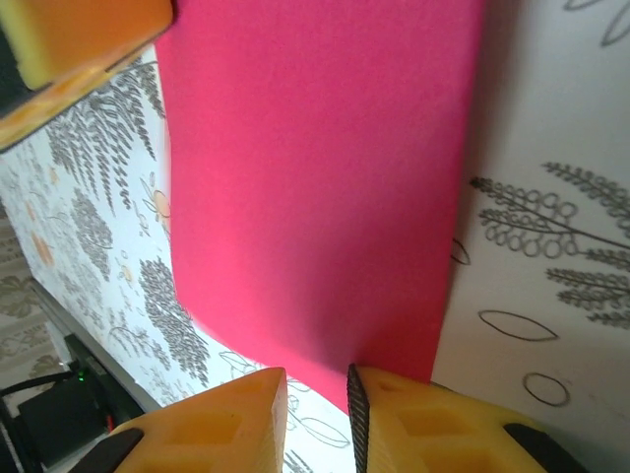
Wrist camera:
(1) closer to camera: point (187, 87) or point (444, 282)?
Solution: Point (444, 282)
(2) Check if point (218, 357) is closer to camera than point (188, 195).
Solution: No
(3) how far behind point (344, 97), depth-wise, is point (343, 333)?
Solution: 2.3 cm
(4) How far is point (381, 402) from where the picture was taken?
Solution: 7.0 cm
